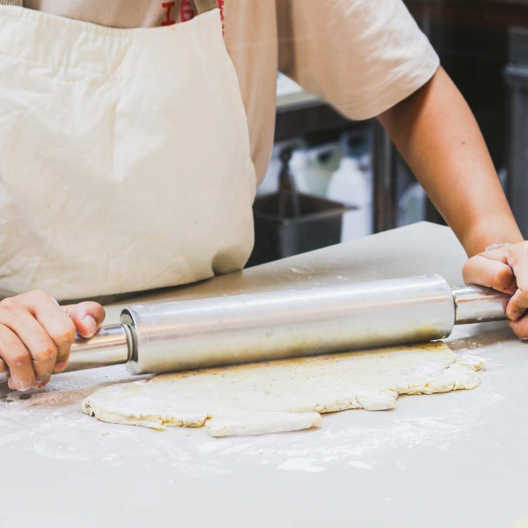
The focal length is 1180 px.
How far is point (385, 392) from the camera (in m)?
1.103
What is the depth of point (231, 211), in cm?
138.0
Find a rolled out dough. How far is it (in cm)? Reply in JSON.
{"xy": [285, 390], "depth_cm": 111.6}
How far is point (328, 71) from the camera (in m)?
1.507
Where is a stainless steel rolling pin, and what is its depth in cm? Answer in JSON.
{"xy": [285, 326], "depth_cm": 116.3}
